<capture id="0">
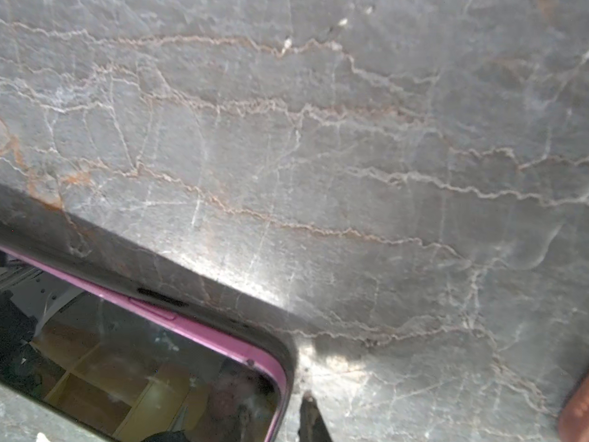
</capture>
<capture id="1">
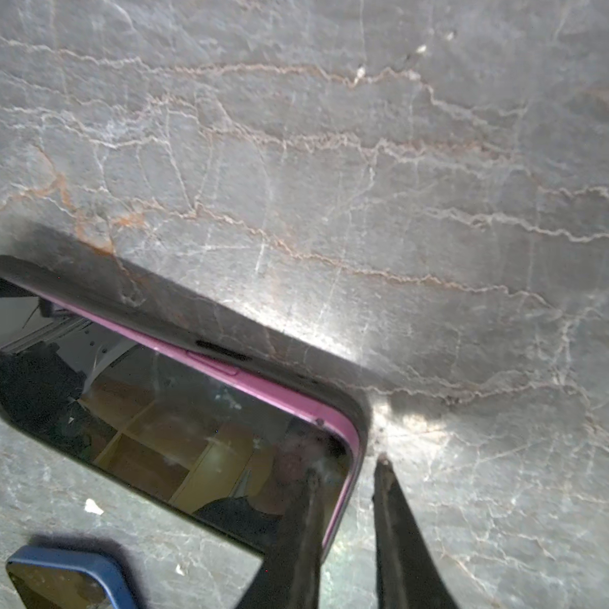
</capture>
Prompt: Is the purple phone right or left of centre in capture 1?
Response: Left

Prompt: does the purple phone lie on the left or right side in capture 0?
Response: Left

